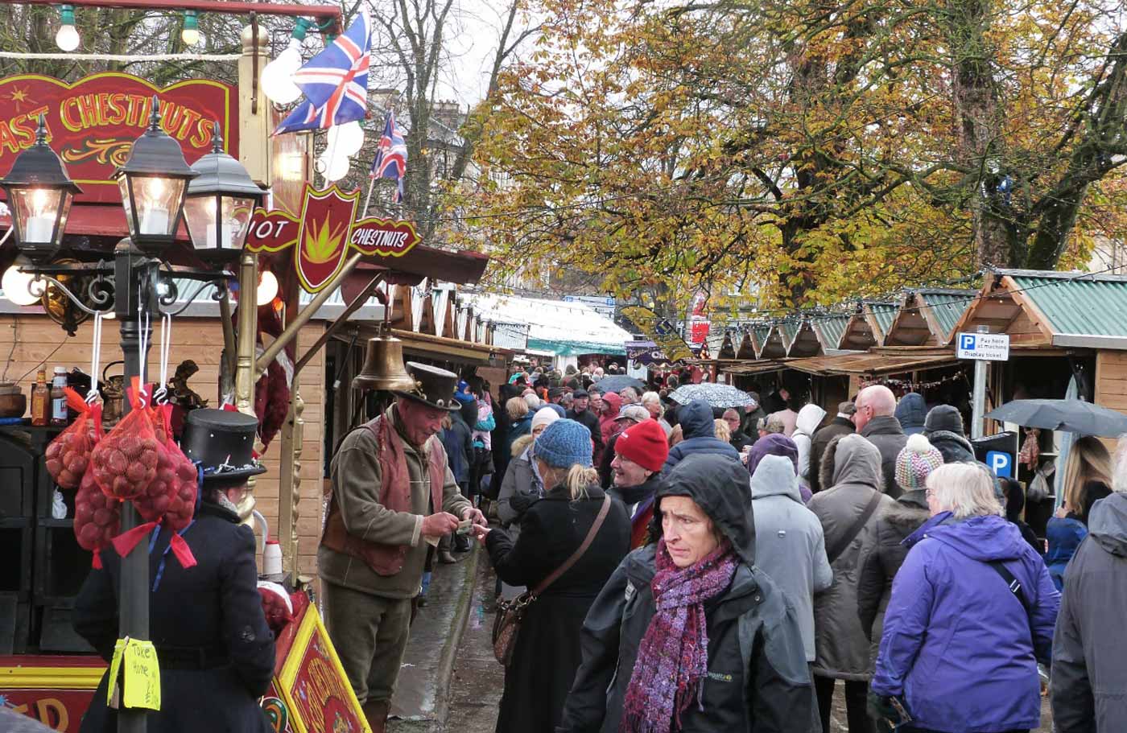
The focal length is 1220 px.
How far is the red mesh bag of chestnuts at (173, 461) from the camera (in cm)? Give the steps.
Edge pixels: (169, 404), (153, 522)
True span ≈ 35.9 cm
Apparent span = √((169 − 153)² + (522 − 404)²) = 119 px
Depth = focal length × true span / apparent span = 1220 × 35.9 / 119 = 368.1 cm
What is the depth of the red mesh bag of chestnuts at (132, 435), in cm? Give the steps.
Edge pixels: (148, 394), (100, 490)
True span ≈ 31.6 cm
Apparent span = √((148 − 100)² + (490 − 394)²) = 107 px
Depth = focal length × true span / apparent span = 1220 × 31.6 / 107 = 360.3 cm
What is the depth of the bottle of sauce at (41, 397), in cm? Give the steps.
Edge pixels: (41, 369), (39, 425)
True span ≈ 31.2 cm
Apparent span = √((41 − 39)² + (425 − 369)²) = 56 px
Depth = focal length × true span / apparent span = 1220 × 31.2 / 56 = 679.7 cm
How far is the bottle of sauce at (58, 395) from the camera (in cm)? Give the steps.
Edge pixels: (58, 366), (59, 425)
True span ≈ 32.6 cm
Apparent span = √((59 − 58)² + (425 − 366)²) = 59 px
Depth = focal length × true span / apparent span = 1220 × 32.6 / 59 = 674.1 cm
